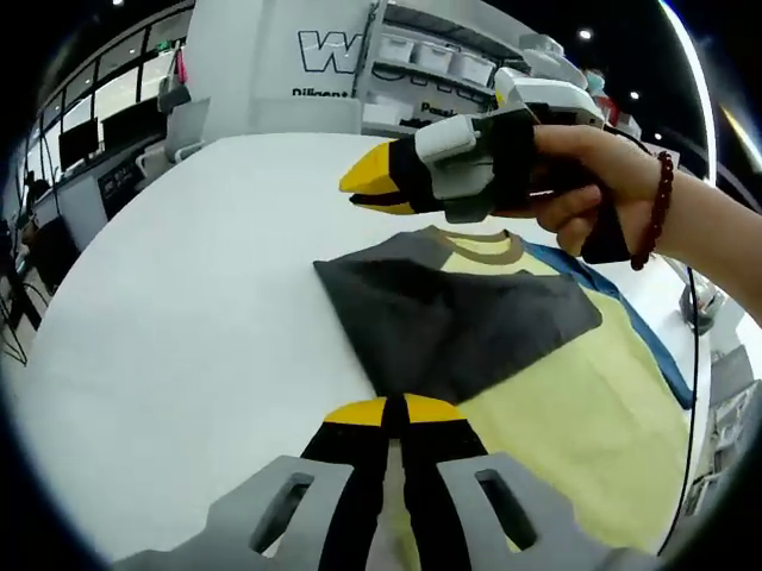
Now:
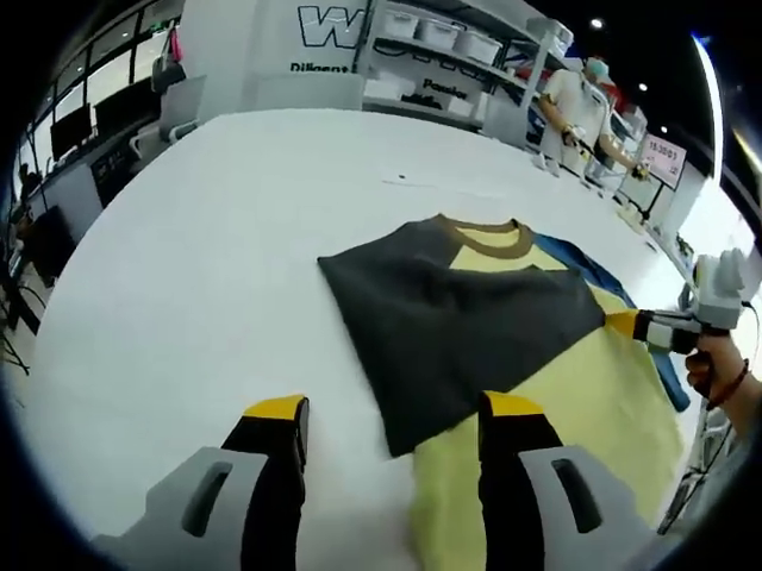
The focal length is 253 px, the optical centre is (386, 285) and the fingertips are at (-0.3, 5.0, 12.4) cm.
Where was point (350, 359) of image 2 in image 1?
[347, 354]
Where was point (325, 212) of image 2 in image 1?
[322, 224]
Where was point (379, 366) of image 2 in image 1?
[375, 361]
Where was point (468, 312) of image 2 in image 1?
[460, 310]
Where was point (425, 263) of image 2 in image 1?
[417, 267]
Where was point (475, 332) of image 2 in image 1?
[467, 329]
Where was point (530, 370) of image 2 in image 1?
[520, 366]
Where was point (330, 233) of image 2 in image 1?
[324, 243]
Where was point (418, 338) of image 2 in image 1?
[410, 333]
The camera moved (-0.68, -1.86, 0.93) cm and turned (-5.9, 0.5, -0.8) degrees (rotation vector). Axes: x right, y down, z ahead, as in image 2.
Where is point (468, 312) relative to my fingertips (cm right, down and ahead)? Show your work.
Match in image 1: (460, 310)
Lens distortion: small
Without the rotation = (460, 310) rotated by (5.9, -0.5, 0.8) degrees = (457, 285)
Parallax in y = 285 - 312 = -27 px
Pixels from centre = 285 - 285 = 0 px
Depth = (focal length * move down - pixels from centre * move ahead) / parallax = (253 * (-1.86) - 0 * 0.93) / (-27) = (-470.58 - 0) / (-27) = -470.58 / (-27) = 17.4 cm
Right of the camera ~ 5.9 cm
Down from the camera ~ 1.9 cm
Offset = (right, down, depth) - fingertips = (5.9, 1.9, 17.4) - (-0.3, 5.0, 12.4) = (6.2, -3.1, 5.0) cm
Between the fingers? no
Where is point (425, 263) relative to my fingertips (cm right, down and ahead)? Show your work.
Match in image 1: (417, 267)
Lens distortion: small
Without the rotation = (417, 267) rotated by (5.9, -0.5, 0.8) degrees = (416, 241)
Parallax in y = 241 - 263 = -22 px
Pixels from centre = 241 - 285 = -44 px
Depth = (focal length * move down - pixels from centre * move ahead) / parallax = (253 * (-1.86) - (-44) * 0.93) / (-22) = (-470.58 - (-40.92)) / (-22) = -429.66 / (-22) = 19.5 cm
Right of the camera = (x - centre x) * depth / focal length = (425 - 386) * 19.5 / 253 = 3.0 cm
Down from the camera = (y - centre y) * depth / focal length = (263 - 285) * 19.5 / 253 = -1.7 cm
Offset = (right, down, depth) - fingertips = (3.0, -1.7, 19.5) - (-0.3, 5.0, 12.4) = (3.3, -6.7, 7.1) cm
Between the fingers? no
